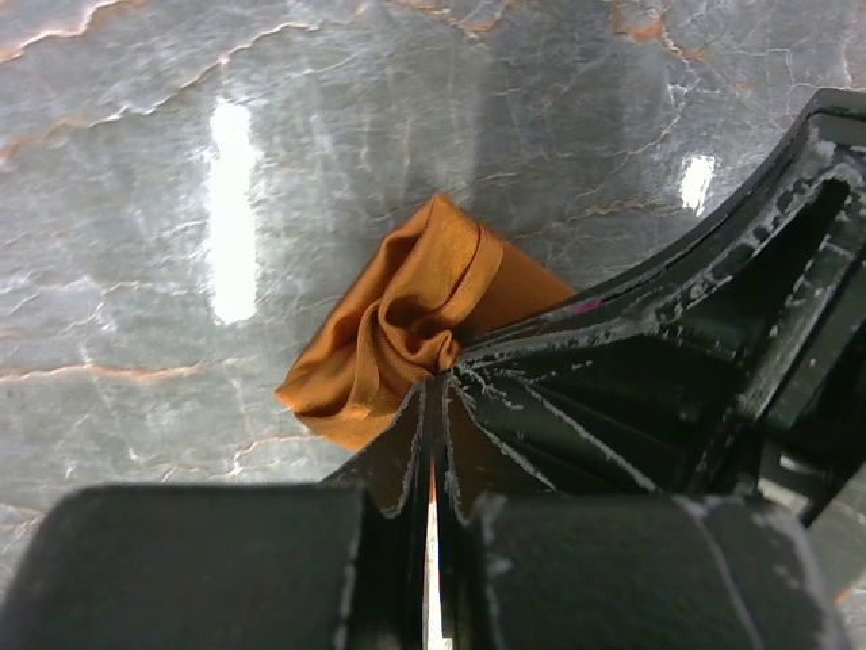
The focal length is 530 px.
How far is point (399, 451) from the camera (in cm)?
9.4
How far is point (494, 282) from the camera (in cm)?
15.4
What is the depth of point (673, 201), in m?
0.170
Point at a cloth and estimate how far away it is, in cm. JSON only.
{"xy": [443, 283], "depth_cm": 14.8}
